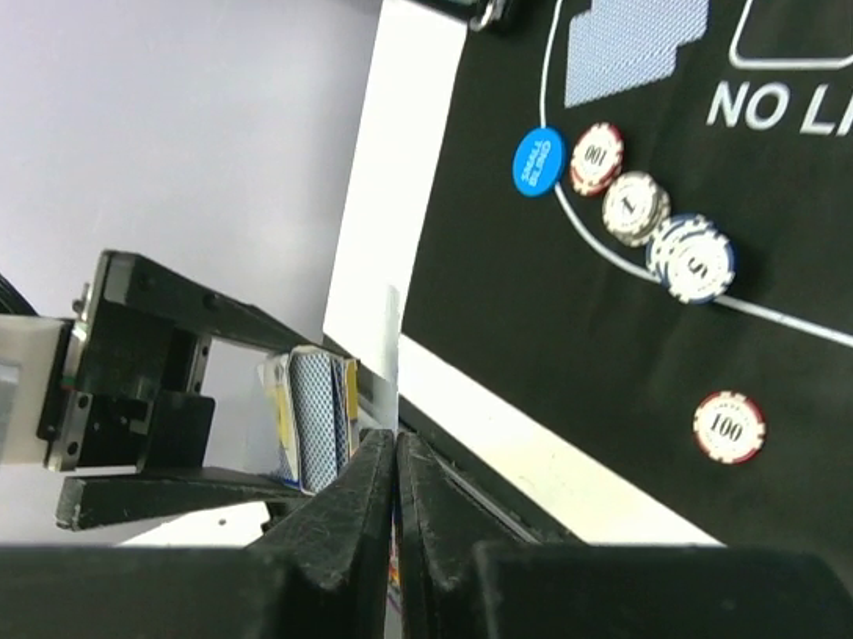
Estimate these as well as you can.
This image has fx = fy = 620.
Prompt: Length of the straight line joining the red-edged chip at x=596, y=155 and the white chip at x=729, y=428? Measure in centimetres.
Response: 19.7 cm

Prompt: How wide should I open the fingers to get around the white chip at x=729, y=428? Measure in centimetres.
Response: 3.9 cm

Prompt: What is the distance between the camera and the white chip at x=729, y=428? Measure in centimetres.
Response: 34.4 cm

